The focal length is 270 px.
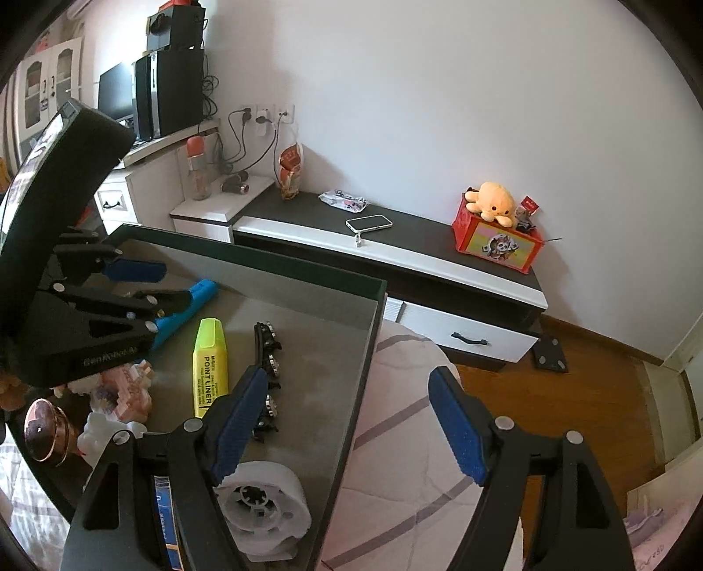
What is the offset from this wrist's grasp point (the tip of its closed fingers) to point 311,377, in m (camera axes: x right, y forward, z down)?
(-0.025, 0.057, 0.018)

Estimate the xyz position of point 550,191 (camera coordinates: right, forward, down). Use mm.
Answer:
(840, 809, -447)

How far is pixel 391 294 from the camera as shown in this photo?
2.956ft

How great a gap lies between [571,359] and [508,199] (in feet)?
3.50

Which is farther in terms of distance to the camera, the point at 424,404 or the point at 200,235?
the point at 200,235

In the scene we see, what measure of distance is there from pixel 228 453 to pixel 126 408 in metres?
0.11

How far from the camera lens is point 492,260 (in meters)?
0.89

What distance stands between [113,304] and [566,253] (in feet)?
4.79

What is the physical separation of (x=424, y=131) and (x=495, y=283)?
596 millimetres

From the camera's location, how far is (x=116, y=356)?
87 millimetres

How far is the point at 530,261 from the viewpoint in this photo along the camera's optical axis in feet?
2.76

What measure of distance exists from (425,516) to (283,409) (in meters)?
0.12

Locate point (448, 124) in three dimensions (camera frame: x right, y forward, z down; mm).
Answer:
(369, 773, -633)

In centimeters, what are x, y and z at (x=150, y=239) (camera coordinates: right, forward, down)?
(-19.1, 21.0, -6.0)

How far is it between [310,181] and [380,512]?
3.721ft

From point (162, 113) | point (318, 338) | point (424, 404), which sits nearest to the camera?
point (424, 404)

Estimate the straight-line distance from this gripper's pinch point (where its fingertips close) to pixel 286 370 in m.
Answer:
0.07

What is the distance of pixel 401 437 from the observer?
162 millimetres

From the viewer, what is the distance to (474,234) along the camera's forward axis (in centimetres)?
84.3

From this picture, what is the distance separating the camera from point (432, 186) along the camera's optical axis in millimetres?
959

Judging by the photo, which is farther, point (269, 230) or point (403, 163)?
point (403, 163)

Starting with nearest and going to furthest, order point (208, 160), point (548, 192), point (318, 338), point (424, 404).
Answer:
1. point (424, 404)
2. point (318, 338)
3. point (548, 192)
4. point (208, 160)

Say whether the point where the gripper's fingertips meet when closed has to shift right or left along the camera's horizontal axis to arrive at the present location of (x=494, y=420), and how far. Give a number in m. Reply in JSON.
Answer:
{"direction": "right", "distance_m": 0.047}

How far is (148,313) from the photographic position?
0.12 meters

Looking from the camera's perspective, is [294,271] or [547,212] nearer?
[294,271]

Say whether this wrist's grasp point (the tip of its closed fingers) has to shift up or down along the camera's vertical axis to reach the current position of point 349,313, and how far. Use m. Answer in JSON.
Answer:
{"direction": "up", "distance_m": 0.026}

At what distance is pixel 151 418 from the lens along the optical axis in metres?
0.14
